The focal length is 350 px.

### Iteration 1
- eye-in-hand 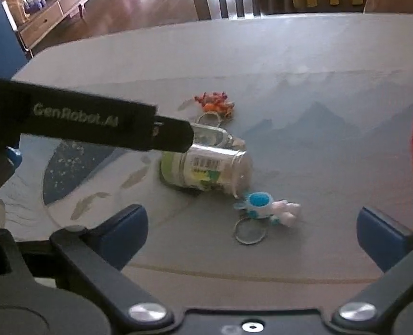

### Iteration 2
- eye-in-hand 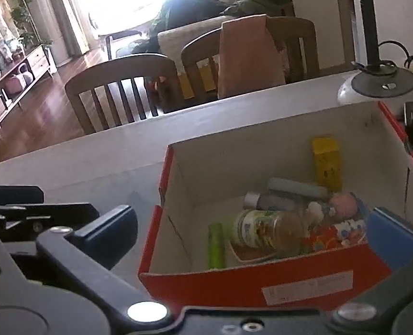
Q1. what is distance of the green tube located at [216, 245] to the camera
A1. 411 mm.

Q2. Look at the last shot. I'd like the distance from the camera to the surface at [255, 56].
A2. 1090 mm.

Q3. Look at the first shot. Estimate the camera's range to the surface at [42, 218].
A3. 377 mm.

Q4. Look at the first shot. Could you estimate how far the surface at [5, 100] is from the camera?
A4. 105 mm.

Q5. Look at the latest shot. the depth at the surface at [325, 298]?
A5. 290 mm.

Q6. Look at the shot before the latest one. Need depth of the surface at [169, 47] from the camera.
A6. 572 mm.

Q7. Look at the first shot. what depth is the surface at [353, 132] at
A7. 352 mm.

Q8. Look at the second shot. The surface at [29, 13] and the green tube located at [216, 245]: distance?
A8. 4664 mm.

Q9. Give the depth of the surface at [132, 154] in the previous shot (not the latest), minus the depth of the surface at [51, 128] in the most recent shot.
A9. -2630 mm.

